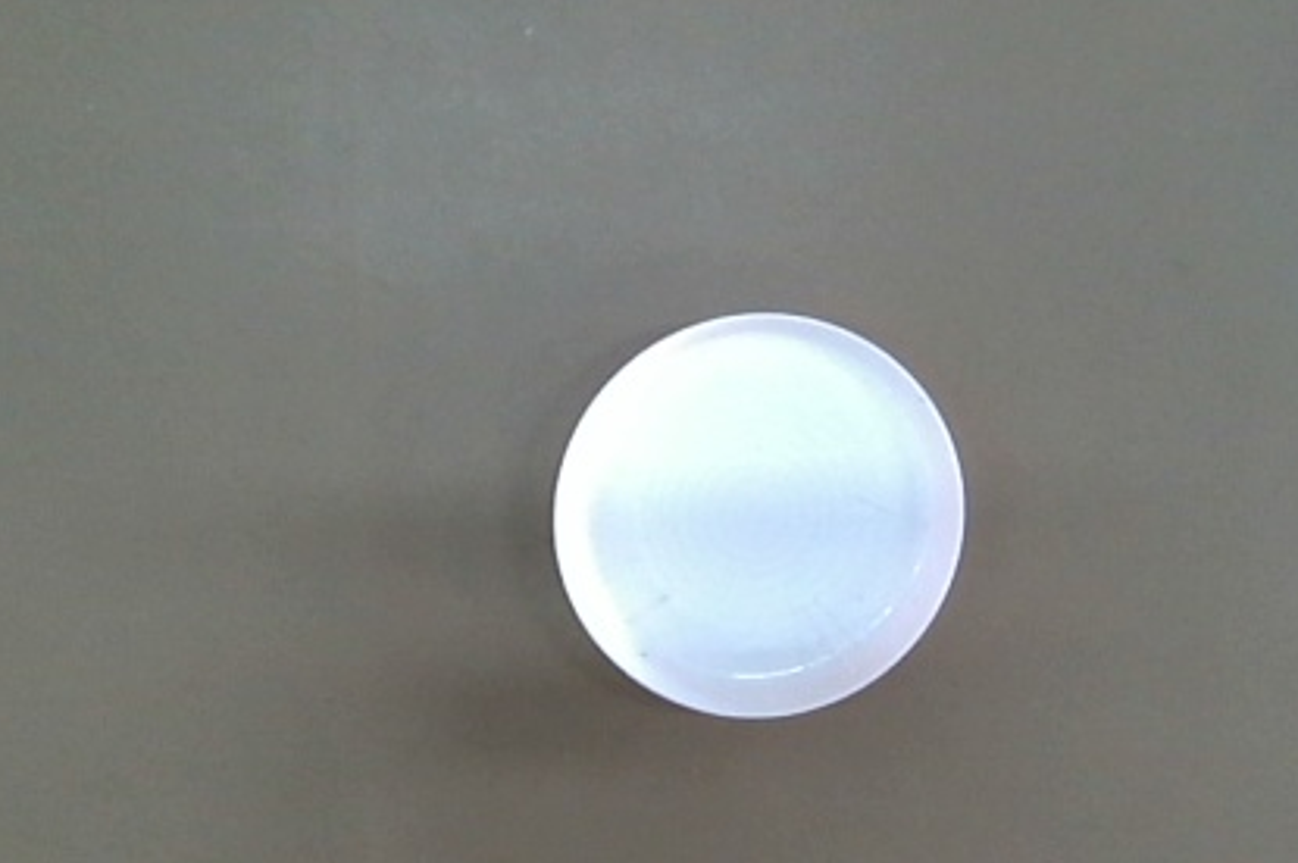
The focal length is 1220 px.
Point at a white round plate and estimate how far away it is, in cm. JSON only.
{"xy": [755, 517], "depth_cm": 55.5}
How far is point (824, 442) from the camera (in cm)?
55.0
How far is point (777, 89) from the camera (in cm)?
52.9
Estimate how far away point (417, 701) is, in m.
0.57
